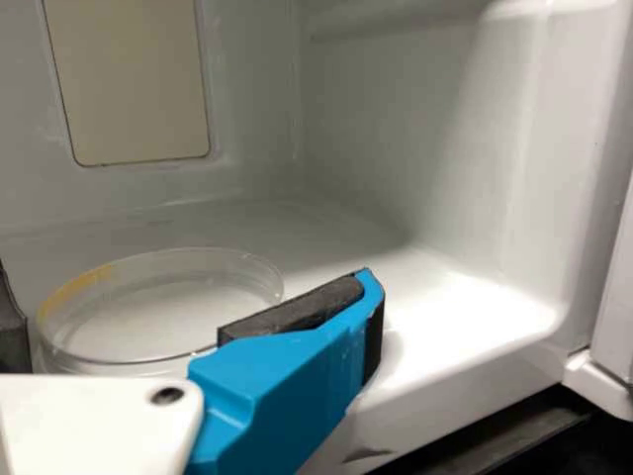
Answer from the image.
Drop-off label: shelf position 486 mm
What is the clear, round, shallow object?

It is a transparent dish that looks like a petri dish.

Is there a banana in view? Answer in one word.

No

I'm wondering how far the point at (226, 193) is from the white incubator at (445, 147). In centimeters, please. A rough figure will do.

21

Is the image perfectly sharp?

No, the image looks somewhat soft and blurry.

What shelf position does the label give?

The label gives a shelf position of 486 mm.

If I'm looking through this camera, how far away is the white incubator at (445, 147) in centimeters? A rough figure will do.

23

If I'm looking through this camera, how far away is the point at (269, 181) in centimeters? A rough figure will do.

40

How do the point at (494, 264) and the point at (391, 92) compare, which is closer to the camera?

point at (494, 264)

